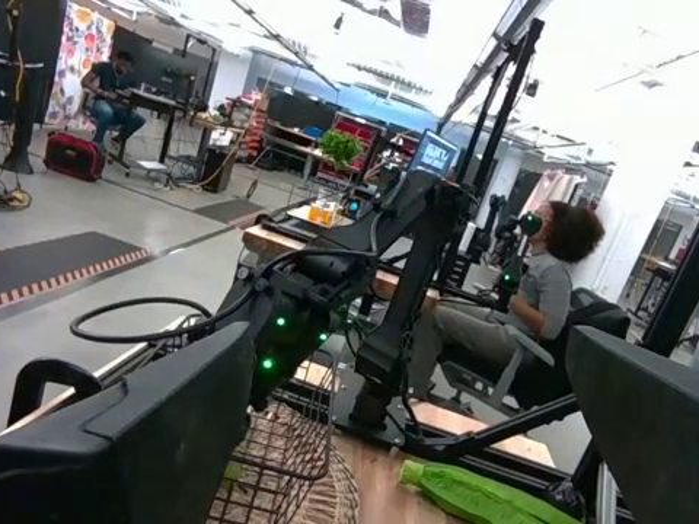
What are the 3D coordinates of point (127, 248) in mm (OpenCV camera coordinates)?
(-1540, -96, 3370)

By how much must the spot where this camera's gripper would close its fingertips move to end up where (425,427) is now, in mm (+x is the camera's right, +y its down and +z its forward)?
(112, 257, 672)

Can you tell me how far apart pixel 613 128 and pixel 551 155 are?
25.28 inches

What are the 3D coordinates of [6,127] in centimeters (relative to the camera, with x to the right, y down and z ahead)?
(-276.6, -109.0, 396.1)

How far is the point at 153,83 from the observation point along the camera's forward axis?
522.4cm

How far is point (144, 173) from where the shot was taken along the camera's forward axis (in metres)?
5.281

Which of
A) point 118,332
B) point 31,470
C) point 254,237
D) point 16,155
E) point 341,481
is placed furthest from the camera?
point 16,155

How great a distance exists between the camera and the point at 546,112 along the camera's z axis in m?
4.805

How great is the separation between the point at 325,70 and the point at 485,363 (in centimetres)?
431.9

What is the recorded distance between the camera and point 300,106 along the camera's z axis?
546.4 cm

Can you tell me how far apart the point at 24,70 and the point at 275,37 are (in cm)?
250.3

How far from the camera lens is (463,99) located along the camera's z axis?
15.882 feet

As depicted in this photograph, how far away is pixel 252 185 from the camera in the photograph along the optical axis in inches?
225.36

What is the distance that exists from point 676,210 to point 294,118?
425.6cm

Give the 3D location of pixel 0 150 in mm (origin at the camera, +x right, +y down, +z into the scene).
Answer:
(-2841, -910, 4001)

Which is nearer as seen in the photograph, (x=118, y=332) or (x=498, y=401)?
(x=498, y=401)

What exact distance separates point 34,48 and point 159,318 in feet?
9.149

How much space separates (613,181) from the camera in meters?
4.638

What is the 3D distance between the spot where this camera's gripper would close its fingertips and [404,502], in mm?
604

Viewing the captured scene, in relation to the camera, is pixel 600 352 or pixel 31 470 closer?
pixel 31 470

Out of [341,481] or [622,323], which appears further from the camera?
[622,323]

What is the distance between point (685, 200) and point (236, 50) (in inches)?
202.44

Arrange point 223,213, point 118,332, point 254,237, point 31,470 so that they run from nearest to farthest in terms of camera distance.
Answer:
point 31,470 < point 254,237 < point 118,332 < point 223,213

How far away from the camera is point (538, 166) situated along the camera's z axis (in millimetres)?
5068

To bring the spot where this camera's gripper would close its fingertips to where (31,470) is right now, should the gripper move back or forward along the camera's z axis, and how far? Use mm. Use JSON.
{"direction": "back", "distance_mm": 61}

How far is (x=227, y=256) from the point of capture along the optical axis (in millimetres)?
3816

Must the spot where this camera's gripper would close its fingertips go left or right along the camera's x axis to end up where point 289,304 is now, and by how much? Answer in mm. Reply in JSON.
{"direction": "left", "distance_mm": 78}
